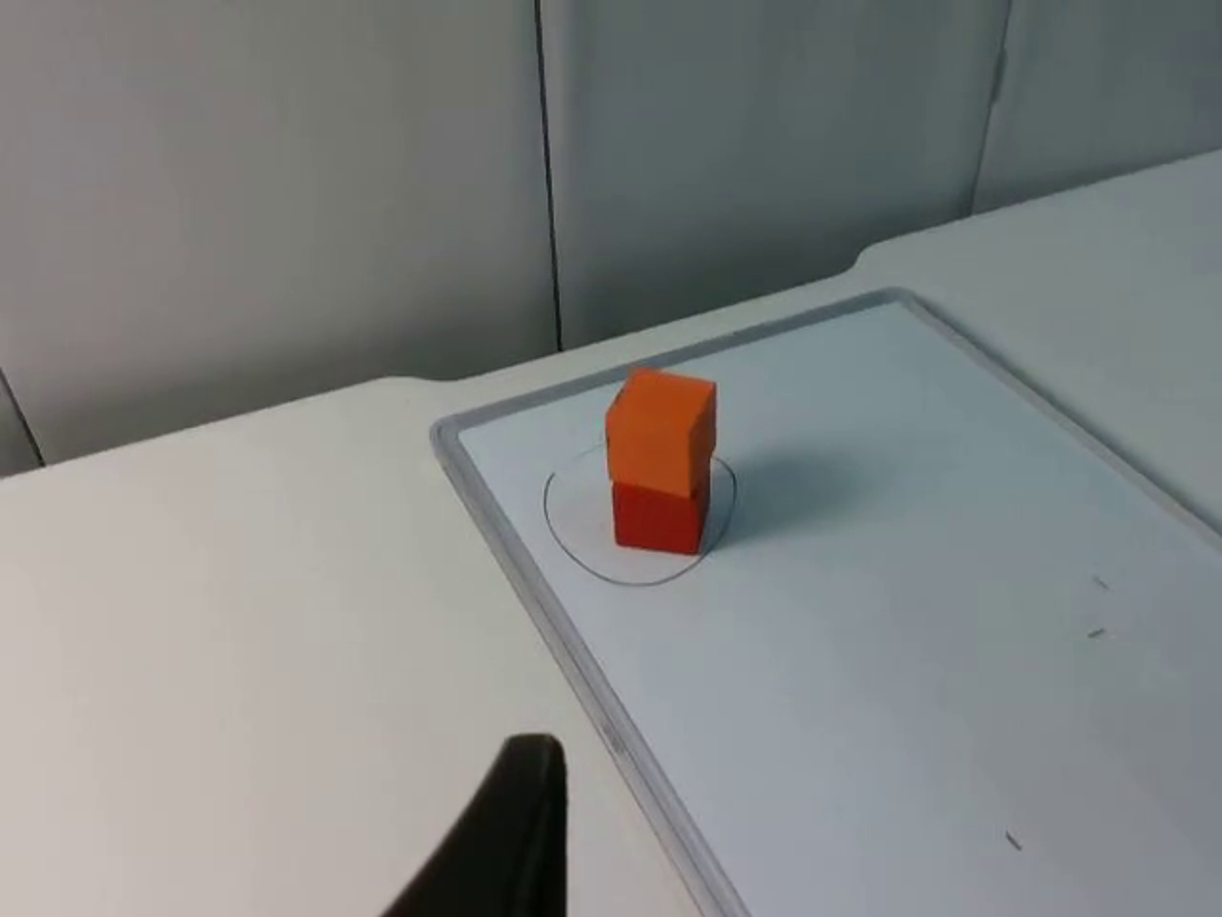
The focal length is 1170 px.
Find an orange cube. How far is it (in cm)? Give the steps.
Pixel: (663, 411)
Opposite edges: (648, 488), (672, 374)
Span in the image = √((672 - 648)² + (488 - 374)²) = 116 px
Real span ≈ 6.6 cm
Depth = focal length × real span / span in the image = 1170 × 6.6 / 116 = 66.6 cm
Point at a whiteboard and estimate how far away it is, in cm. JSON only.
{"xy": [927, 692], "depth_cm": 61.2}
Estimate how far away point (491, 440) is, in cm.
79.0
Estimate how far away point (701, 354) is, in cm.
85.9
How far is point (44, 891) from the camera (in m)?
0.549
